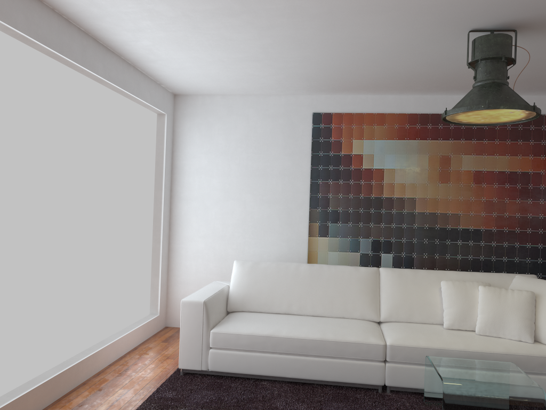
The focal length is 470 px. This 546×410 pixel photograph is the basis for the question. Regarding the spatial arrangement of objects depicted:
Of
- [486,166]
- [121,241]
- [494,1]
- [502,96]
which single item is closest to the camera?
[494,1]

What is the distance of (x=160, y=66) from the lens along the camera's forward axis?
410 cm

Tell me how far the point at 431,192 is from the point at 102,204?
4.23 metres

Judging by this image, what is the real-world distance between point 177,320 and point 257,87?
259 centimetres

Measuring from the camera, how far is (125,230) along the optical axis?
21.1 ft

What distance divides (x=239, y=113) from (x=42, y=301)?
344 cm

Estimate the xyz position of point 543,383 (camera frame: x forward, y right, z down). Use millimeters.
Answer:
(3236, 1849, 1221)

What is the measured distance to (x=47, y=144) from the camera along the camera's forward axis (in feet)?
20.3

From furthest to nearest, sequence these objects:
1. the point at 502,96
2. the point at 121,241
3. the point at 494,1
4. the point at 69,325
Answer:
the point at 121,241, the point at 69,325, the point at 502,96, the point at 494,1

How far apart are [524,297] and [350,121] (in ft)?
7.54

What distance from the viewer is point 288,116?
4.95 metres

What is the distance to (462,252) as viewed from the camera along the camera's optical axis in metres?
4.68

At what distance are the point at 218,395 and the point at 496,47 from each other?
9.46 feet

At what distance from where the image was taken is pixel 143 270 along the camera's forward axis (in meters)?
6.35

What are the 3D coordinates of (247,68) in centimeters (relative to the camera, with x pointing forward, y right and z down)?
(406, -22, -117)

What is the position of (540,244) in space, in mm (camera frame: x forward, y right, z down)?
(4588, 2595, 385)

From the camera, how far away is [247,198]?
5.00m

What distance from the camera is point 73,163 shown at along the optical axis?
20.7 ft

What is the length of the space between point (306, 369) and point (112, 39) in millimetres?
2793

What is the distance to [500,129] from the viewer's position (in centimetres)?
465

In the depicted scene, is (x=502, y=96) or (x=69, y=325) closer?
(x=502, y=96)

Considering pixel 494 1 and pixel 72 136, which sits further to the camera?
pixel 72 136

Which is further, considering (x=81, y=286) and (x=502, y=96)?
(x=81, y=286)
